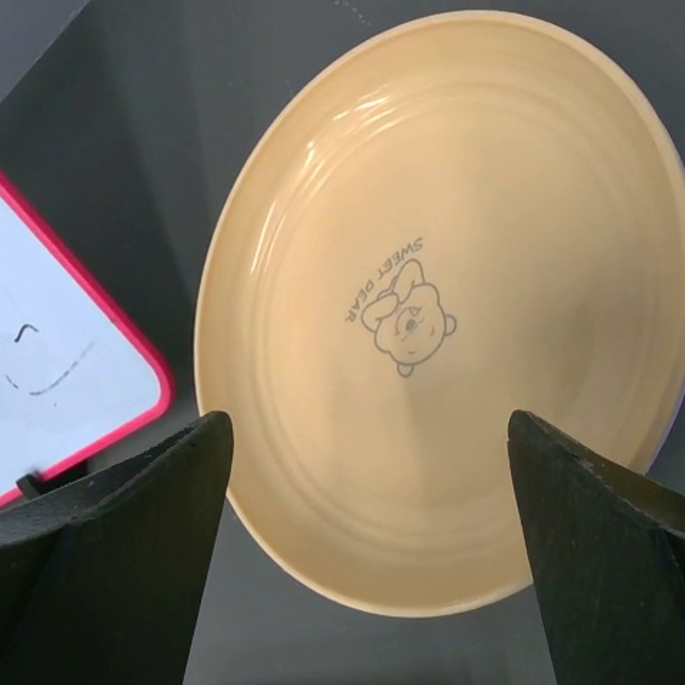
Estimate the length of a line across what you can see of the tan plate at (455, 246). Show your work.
Real size ~ 19.0 cm
Edges: (237, 511), (650, 107)
Apparent size = sqrt((650 - 237)**2 + (511 - 107)**2) = 578 px
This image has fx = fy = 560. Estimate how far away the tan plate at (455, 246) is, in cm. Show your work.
Distance from the camera = focal length * real size / apparent size = 560 * 19.0 / 578 = 18.4 cm
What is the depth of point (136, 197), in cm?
34.2
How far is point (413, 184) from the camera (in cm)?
21.3
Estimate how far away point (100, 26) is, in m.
0.38
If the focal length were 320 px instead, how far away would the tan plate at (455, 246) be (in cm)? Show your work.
Distance from the camera = focal length * real size / apparent size = 320 * 19.0 / 578 = 10.5 cm
